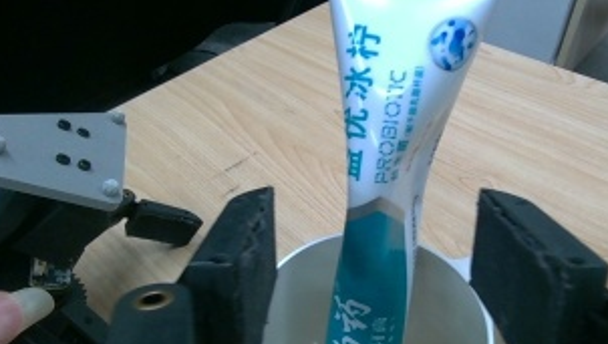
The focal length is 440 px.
Operator: How far off is the point at column 192, row 3 from whoever took this picture (centimetres)? A rough figure will do. Return JSON.
Robot: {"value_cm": 157}
Operator: Let me know the depth of the point at column 21, row 250. Report lengths in centimetres. A rough figure will do. Return JSON.
Robot: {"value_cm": 17}
Operator: I want to know how far the point at column 208, row 123 is from the camera. Report lengths in centimetres. A rough figure will do. Return JSON.
Robot: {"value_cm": 39}
Operator: Range to the point at column 272, row 63 (centimetres)? A rough figure will do. Return JSON.
Robot: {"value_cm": 45}
Operator: Guess how far the point at column 377, row 330 is from the lens. Report lengths in centimetres. A rough figure will do. Return JSON.
Robot: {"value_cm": 12}
Operator: From the camera, how far is the point at column 290, row 228 (centimetres)? A rough figure will do. Return JSON.
Robot: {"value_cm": 29}
Operator: How far are the point at column 377, row 330 and the point at column 192, row 3 from each other (centimetres)? A rough figure will do. Return JSON.
Robot: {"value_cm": 163}
Operator: How much distance separates the camera from the point at column 276, row 7 (centimetres)? A rough figure will do. Return JSON.
Robot: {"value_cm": 174}
